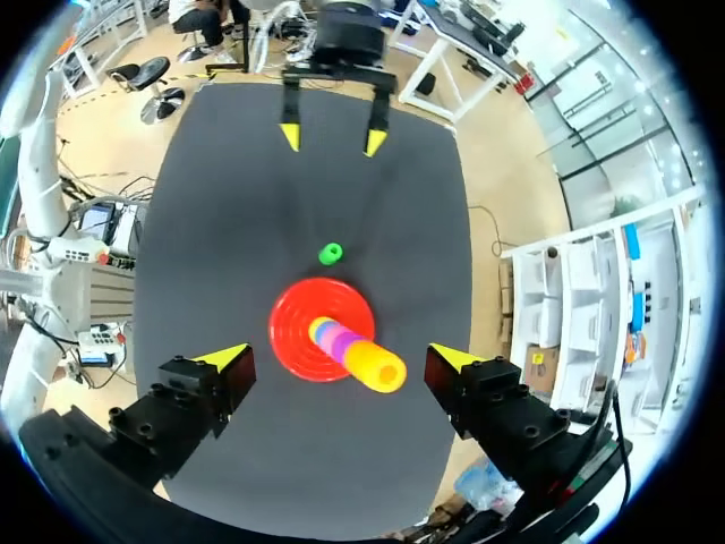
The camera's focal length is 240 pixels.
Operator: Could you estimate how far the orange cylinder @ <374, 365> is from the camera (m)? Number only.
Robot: 0.16
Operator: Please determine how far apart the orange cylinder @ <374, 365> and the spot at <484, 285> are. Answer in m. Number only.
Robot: 1.55
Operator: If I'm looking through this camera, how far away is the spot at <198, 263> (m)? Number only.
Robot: 0.34
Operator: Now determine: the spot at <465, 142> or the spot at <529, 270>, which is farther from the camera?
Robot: spot at <465, 142>
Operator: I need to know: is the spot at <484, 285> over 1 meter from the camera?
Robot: Yes.
